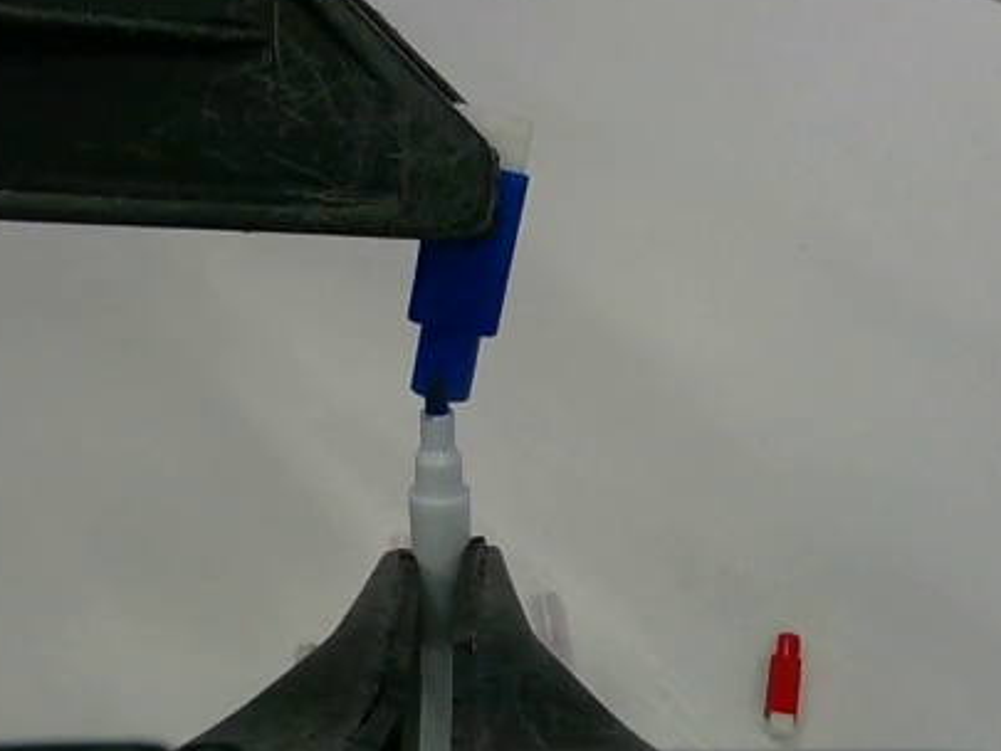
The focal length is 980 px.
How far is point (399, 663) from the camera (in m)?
0.10
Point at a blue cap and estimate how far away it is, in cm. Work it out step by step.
Position in the image: (463, 277)
Edges: (416, 279), (503, 298)
Size in the image = sqrt((503 - 416)^2 + (298 - 279)^2) = 89 px
True size: about 1.2 cm
Distance from the camera = focal length * true size / size in the image = 980 * 1.2 / 89 = 13.2 cm
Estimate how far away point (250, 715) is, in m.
0.09
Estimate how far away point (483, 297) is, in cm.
13.4
